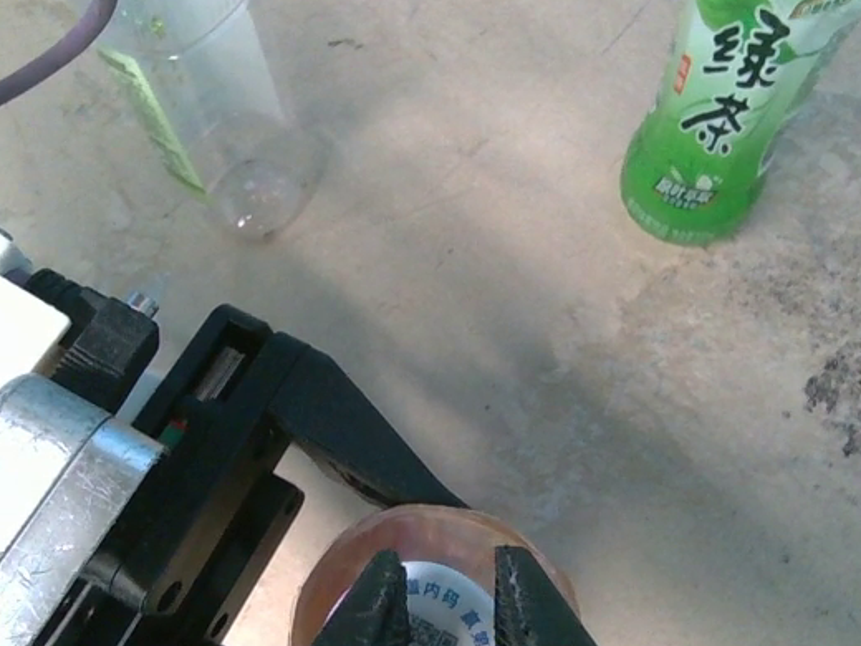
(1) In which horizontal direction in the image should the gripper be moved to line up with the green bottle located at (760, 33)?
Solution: right
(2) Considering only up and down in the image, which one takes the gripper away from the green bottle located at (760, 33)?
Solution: down
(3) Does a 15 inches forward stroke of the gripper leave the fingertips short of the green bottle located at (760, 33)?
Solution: no
